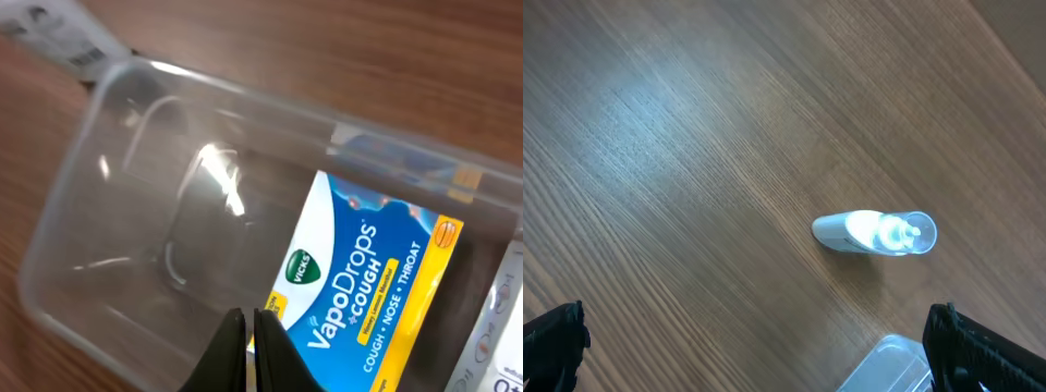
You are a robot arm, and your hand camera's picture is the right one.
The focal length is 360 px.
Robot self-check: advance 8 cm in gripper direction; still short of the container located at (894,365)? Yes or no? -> Yes.
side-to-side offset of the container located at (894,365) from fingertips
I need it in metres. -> 0.145 m to the right.
